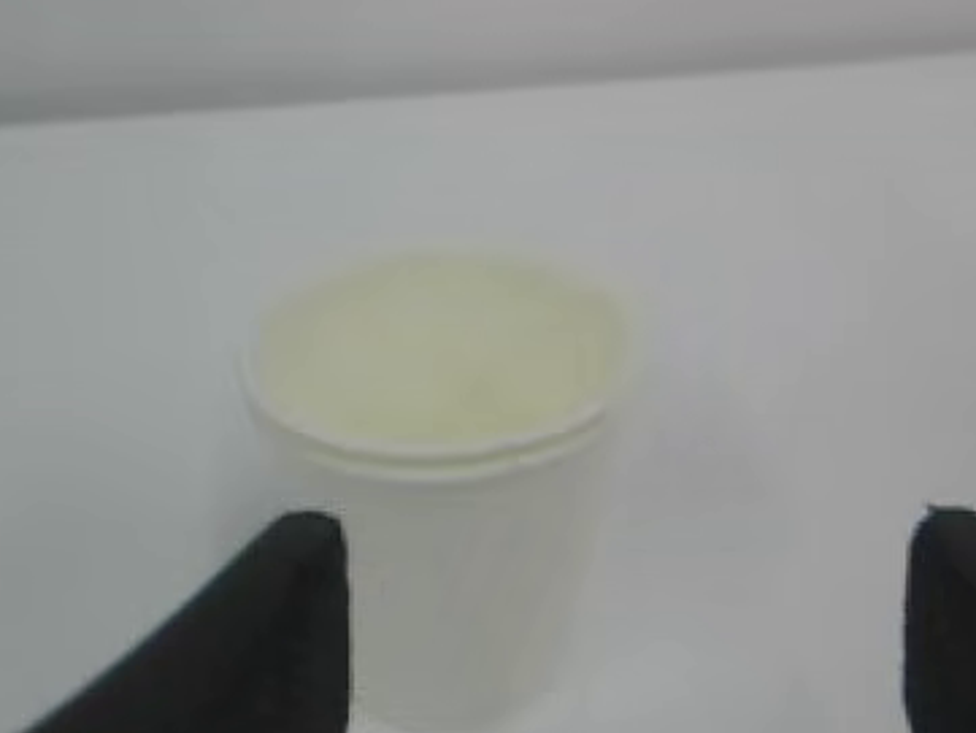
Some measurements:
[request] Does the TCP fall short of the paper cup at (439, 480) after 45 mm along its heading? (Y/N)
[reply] Y
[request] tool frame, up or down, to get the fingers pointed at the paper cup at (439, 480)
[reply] down
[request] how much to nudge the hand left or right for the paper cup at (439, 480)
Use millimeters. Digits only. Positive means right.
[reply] -32
